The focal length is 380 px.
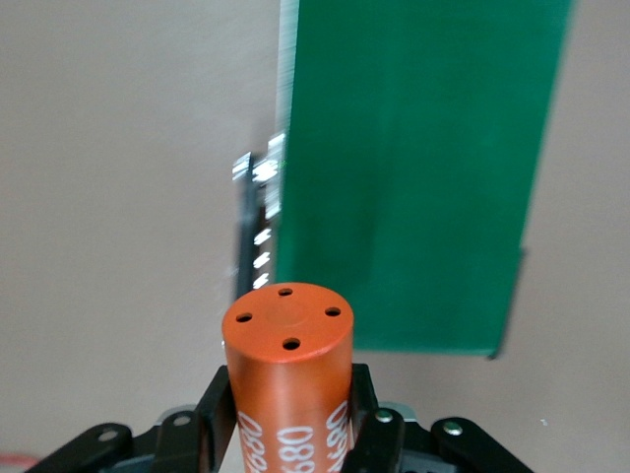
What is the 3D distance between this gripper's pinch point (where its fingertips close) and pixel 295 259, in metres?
0.082

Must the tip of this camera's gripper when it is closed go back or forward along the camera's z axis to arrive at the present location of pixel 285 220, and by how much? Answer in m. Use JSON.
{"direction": "forward", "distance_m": 0.058}

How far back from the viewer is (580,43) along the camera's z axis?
0.881ft

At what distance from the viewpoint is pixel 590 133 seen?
0.932 ft

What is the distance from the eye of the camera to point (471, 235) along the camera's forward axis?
22.7 centimetres

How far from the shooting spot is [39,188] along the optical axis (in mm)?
277

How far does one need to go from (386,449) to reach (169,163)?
246mm

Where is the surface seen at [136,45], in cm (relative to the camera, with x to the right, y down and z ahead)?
(-12.4, -13.3, 25.7)

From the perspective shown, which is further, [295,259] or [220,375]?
[295,259]

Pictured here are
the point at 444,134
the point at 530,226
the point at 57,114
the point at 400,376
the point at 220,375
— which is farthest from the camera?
the point at 400,376

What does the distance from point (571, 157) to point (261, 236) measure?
0.794ft

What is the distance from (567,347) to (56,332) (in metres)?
0.428

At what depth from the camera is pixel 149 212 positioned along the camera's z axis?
11.21 inches

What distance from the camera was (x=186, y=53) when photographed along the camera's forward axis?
260mm

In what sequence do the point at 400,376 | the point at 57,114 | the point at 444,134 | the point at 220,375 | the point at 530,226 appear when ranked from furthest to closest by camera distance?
the point at 400,376
the point at 530,226
the point at 57,114
the point at 444,134
the point at 220,375

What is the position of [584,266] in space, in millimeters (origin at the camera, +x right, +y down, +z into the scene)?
(218, 21, 310)

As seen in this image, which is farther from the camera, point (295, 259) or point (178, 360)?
point (178, 360)

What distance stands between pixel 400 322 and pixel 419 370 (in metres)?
0.110

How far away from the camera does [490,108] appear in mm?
208

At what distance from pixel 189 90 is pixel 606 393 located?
0.433 meters

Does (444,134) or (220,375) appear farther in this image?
(444,134)

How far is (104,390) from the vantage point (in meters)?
0.320

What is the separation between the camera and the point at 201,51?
26.0cm

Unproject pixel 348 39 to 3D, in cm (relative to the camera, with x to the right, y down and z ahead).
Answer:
(1.6, -10.5, 19.9)

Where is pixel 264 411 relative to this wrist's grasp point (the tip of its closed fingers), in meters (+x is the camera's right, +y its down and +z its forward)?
(-0.007, -0.008, -0.043)

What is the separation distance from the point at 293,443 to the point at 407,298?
13.3cm

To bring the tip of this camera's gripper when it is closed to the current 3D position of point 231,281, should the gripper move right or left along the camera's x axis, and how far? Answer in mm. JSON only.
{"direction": "left", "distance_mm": 58}
